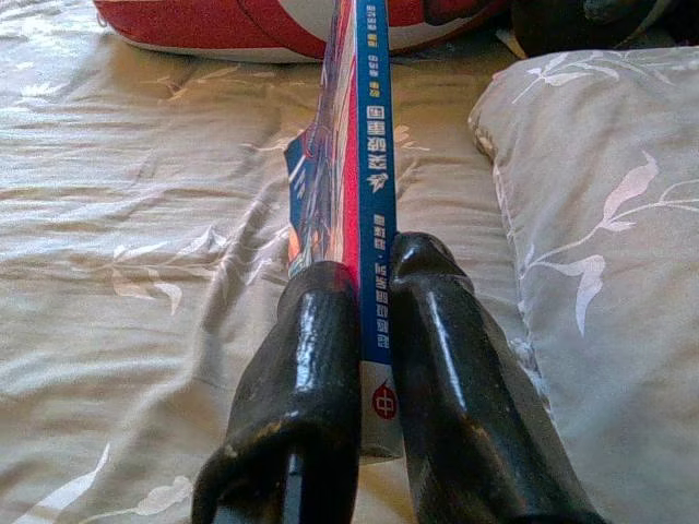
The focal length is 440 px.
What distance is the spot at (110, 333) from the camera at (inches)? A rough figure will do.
14 inches

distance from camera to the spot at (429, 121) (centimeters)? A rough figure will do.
58 centimeters

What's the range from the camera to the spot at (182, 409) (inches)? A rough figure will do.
12 inches

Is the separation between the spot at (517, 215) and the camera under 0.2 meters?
no

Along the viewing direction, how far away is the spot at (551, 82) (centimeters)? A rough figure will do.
44 centimeters

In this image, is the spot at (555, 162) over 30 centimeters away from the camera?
yes

